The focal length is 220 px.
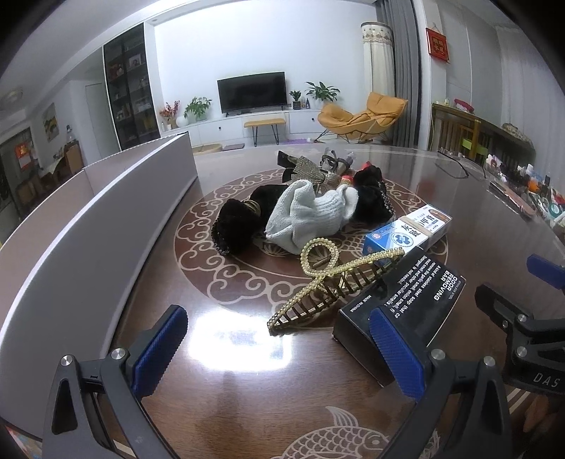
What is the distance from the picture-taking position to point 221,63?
203.9 cm

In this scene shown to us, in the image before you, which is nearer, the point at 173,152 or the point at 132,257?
the point at 132,257

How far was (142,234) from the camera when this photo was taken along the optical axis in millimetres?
226

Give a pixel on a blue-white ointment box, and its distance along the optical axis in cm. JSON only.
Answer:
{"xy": [406, 231], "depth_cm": 19.0}

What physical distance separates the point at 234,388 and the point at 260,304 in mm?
73

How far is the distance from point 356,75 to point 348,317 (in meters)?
3.17

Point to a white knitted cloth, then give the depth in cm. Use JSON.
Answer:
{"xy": [310, 215], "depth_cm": 20.0}

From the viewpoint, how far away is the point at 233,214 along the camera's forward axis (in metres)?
0.20

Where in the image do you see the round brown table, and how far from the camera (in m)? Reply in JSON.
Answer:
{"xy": [226, 381], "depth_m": 0.124}

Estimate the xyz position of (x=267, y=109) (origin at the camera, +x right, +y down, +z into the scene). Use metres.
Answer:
(-0.121, -1.799, 2.483)

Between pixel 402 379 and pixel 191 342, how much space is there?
14.6cm

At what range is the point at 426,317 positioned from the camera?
4.29 inches

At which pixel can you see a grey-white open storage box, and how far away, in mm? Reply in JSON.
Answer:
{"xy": [106, 219], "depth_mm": 158}

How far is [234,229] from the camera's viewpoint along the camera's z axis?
0.20 m

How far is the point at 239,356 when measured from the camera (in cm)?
13.9

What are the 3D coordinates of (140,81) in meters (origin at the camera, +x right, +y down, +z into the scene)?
(-1.929, -2.318, 1.963)

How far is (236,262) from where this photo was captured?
0.706 feet

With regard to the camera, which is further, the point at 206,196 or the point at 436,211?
the point at 206,196

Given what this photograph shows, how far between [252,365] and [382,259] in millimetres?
119

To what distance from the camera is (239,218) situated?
0.666 ft

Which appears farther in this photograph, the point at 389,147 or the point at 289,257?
the point at 389,147
